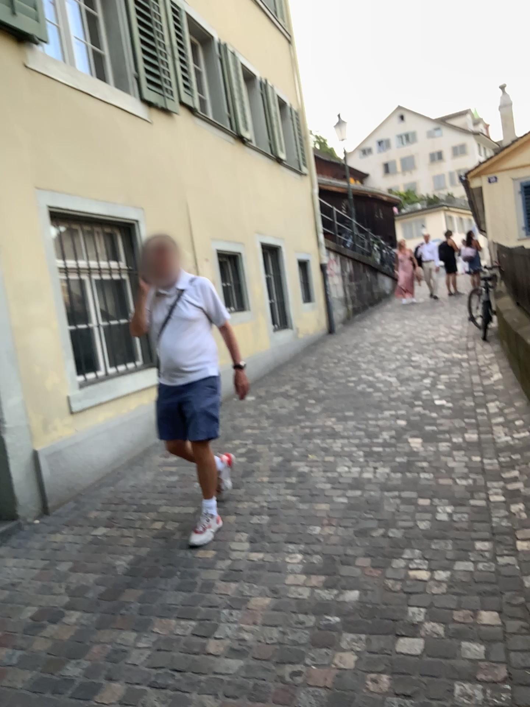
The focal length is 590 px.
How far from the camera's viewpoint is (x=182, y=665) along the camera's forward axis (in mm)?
2295

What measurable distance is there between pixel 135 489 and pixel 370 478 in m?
1.64

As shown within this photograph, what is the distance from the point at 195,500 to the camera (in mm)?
3896

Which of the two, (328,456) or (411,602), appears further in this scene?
(328,456)

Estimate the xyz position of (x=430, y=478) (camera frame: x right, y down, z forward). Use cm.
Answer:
(104, 80, 376)

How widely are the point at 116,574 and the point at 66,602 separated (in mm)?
280

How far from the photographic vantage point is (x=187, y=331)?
11.1ft

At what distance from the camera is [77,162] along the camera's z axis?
4.81 metres

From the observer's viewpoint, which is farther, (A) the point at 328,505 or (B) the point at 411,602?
(A) the point at 328,505

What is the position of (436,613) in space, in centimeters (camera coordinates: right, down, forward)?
(69, 106, 241)

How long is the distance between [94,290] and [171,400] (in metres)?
1.95

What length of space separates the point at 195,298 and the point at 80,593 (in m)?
1.63

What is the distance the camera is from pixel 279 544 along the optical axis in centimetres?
316

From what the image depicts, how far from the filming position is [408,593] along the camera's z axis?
2.56 m

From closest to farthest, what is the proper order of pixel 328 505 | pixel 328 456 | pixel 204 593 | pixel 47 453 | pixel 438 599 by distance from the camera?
pixel 438 599, pixel 204 593, pixel 328 505, pixel 47 453, pixel 328 456

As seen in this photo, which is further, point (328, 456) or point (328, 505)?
point (328, 456)

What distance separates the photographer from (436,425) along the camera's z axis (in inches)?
188

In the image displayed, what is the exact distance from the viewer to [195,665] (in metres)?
2.29

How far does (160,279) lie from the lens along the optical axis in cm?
339

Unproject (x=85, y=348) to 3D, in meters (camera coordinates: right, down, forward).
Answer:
(-1.42, -0.03, 4.68)

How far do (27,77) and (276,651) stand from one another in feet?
13.3

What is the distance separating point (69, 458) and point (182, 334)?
152 centimetres

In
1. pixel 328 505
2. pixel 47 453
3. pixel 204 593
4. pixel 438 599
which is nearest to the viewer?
pixel 438 599
